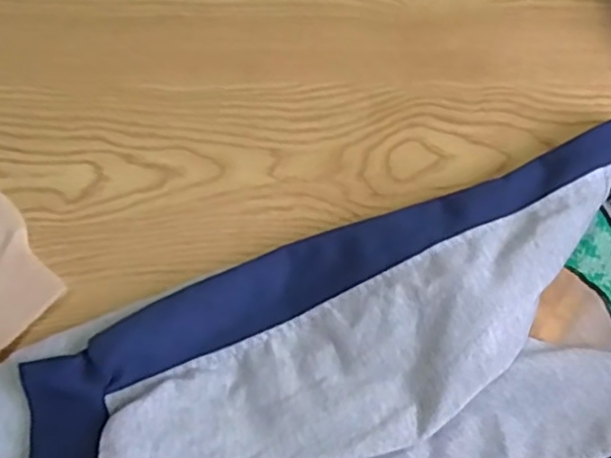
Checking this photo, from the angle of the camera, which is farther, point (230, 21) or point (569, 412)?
point (230, 21)

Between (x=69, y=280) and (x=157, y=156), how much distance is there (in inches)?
4.40

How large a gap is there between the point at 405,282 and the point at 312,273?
0.062m

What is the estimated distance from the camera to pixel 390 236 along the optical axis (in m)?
0.401

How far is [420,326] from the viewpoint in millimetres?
367

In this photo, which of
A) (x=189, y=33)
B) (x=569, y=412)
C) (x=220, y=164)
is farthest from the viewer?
(x=189, y=33)

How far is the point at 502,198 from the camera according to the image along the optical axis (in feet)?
1.339

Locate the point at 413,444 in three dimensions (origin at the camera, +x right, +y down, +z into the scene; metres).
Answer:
(0.063, 0.126, 0.351)

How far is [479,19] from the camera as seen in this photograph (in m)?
0.529

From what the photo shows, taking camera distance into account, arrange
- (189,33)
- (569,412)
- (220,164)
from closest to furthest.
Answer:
(569,412) → (220,164) → (189,33)

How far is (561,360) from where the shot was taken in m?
0.345

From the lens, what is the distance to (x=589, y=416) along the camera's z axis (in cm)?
34.3

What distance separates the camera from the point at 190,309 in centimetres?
39.9

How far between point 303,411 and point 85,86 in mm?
326

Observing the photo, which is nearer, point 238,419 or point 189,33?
point 238,419

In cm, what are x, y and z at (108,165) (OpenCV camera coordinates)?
(-13.8, -4.3, 50.1)

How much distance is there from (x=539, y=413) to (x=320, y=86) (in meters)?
0.301

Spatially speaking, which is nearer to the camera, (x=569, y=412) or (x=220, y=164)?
(x=569, y=412)

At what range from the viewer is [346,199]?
45.8cm

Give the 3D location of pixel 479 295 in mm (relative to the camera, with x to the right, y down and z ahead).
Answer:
(103, 40, 358)

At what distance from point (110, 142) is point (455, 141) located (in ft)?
0.850

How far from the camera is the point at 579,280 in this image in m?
0.390

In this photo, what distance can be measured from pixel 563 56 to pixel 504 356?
0.276 meters
